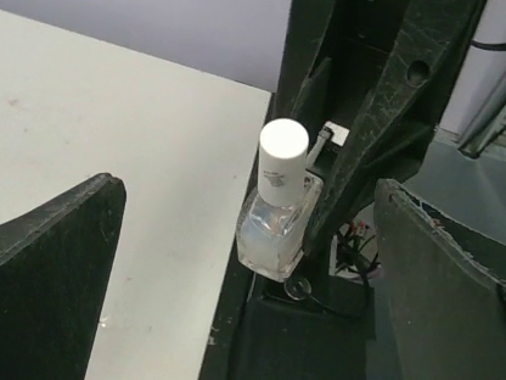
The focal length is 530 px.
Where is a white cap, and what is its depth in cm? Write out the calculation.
Pixel: (282, 137)
Edge pixels: (260, 161), (306, 163)
Apparent span = √((306 - 260)² + (163 - 161)²) = 46 px
Physical span ≈ 1.5 cm
Distance from the camera = focal length × physical span / apparent span = 530 × 1.5 / 46 = 17.3 cm
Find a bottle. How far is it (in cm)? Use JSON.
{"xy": [279, 206], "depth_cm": 18.0}
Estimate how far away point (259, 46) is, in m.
0.837
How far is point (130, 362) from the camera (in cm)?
47.7
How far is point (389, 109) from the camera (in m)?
0.197
